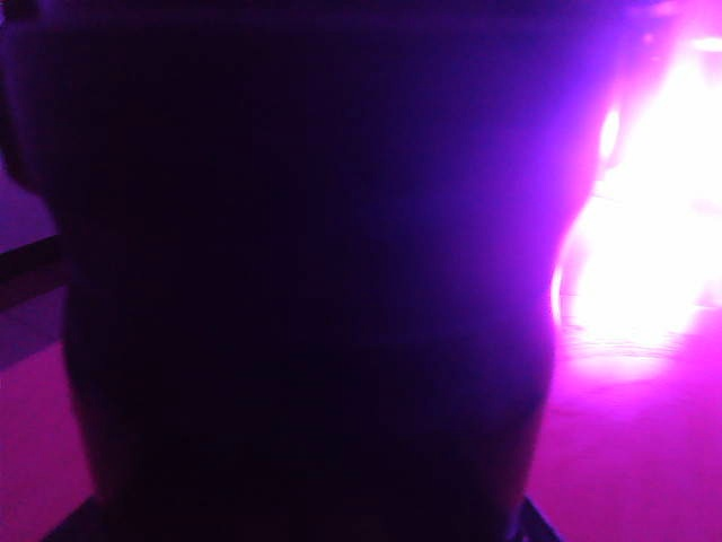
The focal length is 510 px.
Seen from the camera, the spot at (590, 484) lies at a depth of eighteen inches.
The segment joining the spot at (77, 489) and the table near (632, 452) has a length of twenty inches.
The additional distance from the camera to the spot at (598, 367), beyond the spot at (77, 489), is eight inches.
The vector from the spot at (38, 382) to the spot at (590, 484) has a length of twenty-one inches.
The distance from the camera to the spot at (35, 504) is sixteen inches.
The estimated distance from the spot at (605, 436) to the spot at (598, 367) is five inches.
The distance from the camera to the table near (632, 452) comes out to twenty inches.
